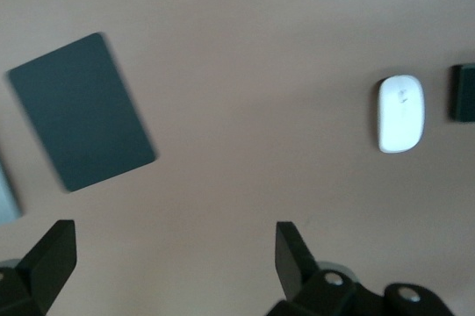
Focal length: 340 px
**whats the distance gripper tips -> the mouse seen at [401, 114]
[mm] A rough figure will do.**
approx. 437 millimetres

